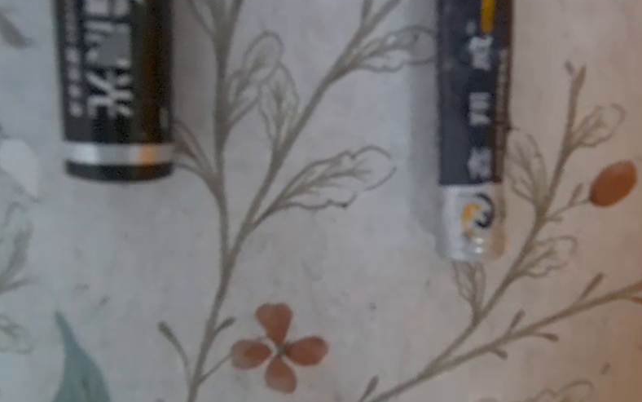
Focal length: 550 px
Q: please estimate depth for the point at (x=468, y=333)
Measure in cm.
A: 8.6 cm.
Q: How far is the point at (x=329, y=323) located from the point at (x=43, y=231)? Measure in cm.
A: 4.4 cm.
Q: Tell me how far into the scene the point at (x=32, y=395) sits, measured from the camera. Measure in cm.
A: 8.8 cm.
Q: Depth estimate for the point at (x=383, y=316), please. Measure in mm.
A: 86 mm.
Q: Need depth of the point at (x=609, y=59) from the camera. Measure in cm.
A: 7.9 cm.
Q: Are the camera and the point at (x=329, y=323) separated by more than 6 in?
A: No.
